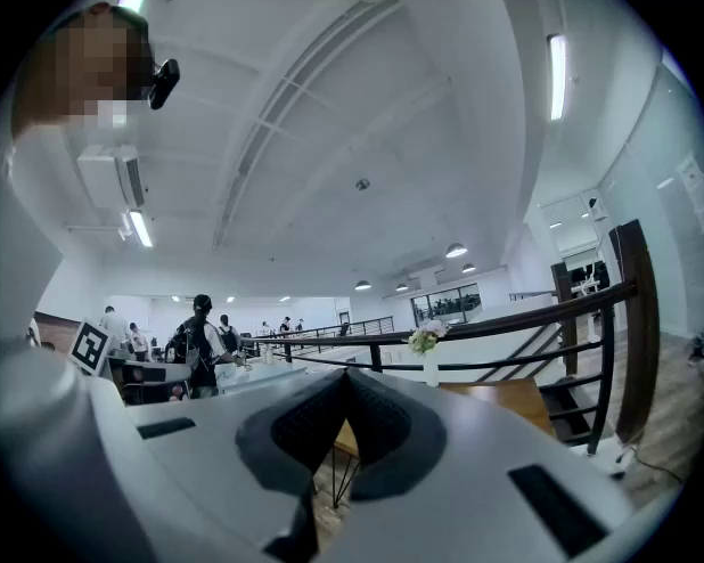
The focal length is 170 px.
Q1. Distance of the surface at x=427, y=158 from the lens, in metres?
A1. I'd say 2.439 m.

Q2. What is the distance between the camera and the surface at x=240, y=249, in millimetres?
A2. Maybe 3987 mm.

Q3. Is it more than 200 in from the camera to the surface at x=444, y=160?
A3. No.

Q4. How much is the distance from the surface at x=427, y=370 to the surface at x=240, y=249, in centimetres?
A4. roughly 477.2 cm

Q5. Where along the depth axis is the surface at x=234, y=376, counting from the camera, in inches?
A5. Approximately 51.8 in.

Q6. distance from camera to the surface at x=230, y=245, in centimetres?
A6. The depth is 382.0 cm.

